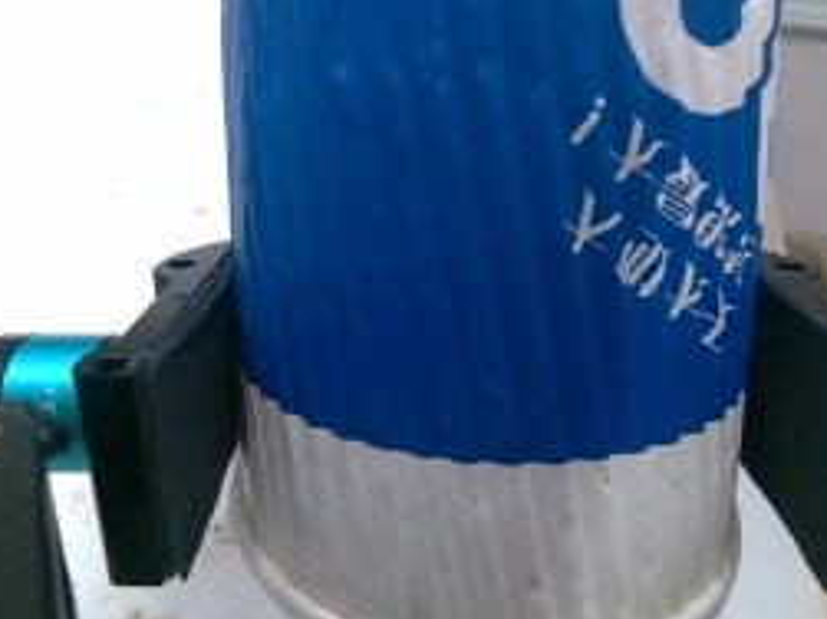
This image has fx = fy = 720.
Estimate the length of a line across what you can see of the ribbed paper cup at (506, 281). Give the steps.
Physical size: about 5.5 cm
Endpoints: (238, 281), (752, 281)
Size in pixels = 752 - 238 = 514 px
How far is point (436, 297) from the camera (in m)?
0.067
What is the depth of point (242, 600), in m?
0.193
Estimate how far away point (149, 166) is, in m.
0.262
